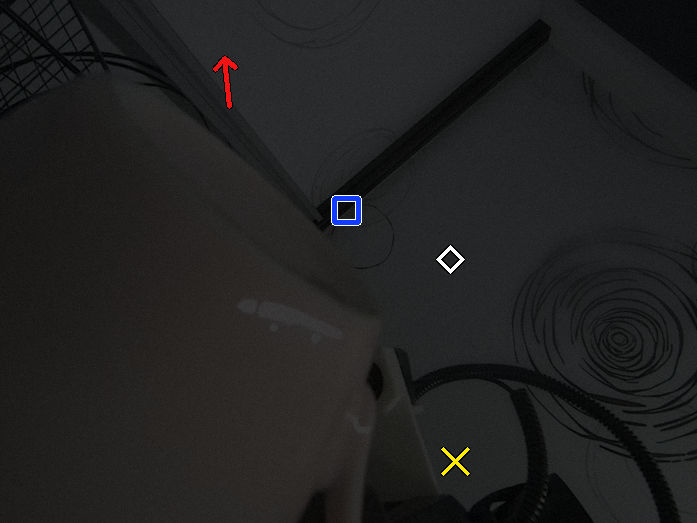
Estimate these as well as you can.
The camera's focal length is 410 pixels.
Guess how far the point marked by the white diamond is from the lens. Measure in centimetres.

around 70.6 centimeters

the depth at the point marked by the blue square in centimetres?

around 76.6 centimeters

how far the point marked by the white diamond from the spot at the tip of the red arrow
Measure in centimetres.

around 45.2 centimeters

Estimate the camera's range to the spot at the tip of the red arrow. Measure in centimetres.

around 43.4 centimeters

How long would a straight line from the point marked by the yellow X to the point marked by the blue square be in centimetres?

around 43.1 centimeters

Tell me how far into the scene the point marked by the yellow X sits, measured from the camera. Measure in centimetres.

around 62.6 centimeters

